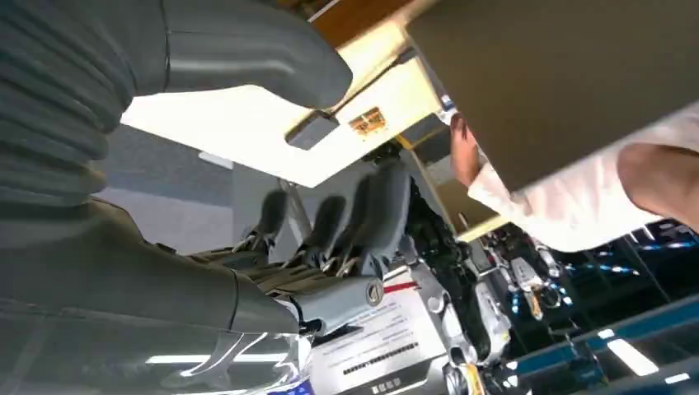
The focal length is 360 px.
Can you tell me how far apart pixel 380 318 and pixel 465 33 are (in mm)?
5905

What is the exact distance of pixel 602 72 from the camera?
0.893 ft

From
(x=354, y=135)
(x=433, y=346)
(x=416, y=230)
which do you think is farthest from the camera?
(x=433, y=346)

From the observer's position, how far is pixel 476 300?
1.95 m

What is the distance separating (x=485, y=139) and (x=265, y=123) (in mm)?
297

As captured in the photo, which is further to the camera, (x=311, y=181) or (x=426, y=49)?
(x=311, y=181)

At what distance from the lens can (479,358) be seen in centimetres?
186.0

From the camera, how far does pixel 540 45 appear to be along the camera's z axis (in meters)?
0.31

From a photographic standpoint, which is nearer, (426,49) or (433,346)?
(426,49)

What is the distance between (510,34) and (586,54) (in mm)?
72

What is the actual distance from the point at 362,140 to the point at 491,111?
34.6 centimetres

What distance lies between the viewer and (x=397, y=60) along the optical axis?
0.46 meters

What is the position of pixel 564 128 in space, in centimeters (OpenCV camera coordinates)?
(16.4, -5.5, 27.1)

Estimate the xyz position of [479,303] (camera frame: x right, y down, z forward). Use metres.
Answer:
(0.706, 0.564, 1.944)

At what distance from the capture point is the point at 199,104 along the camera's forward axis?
0.40m

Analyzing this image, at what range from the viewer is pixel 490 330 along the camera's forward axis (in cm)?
189.9

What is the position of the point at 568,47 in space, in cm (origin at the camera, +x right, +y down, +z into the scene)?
(18.2, -12.8, 29.5)

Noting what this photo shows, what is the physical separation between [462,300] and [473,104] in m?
1.79

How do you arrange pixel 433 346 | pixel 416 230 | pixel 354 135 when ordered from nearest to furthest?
pixel 354 135
pixel 416 230
pixel 433 346

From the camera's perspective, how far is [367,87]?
1.607 feet

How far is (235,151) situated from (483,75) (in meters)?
0.34

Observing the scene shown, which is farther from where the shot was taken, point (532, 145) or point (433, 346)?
point (433, 346)

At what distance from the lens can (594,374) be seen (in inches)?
144.56
